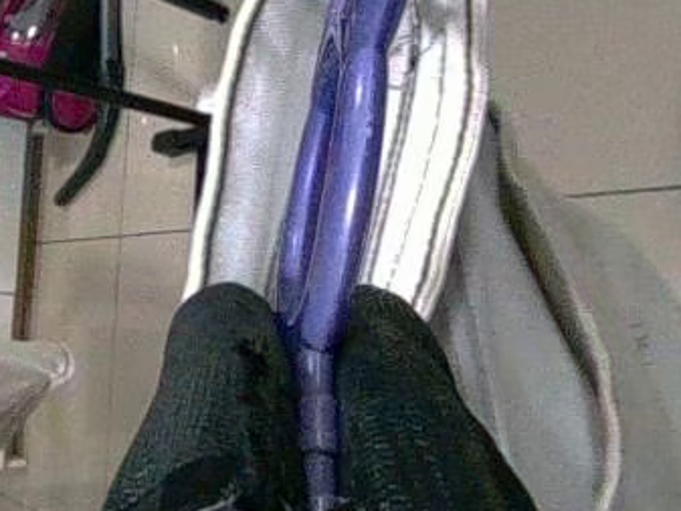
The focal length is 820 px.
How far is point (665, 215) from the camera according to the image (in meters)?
0.745

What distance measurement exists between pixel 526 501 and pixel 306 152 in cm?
5.0

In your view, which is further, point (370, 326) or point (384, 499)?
point (370, 326)

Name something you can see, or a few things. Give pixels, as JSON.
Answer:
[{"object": "purple hanger", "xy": [368, 89]}]

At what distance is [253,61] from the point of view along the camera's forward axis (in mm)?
130

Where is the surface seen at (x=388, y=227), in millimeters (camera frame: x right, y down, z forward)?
(7, -4, 122)

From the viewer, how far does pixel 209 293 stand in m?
0.093

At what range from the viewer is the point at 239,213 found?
0.129 metres

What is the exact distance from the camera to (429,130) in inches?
4.83

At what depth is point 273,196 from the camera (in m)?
0.126

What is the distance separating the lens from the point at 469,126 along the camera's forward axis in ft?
0.398

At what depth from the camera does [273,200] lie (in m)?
0.126

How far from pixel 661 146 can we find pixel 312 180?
716mm

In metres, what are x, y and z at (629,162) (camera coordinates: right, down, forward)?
(0.256, -0.083, 0.769)

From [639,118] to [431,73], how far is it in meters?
0.697

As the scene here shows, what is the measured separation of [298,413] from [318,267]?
0.061ft
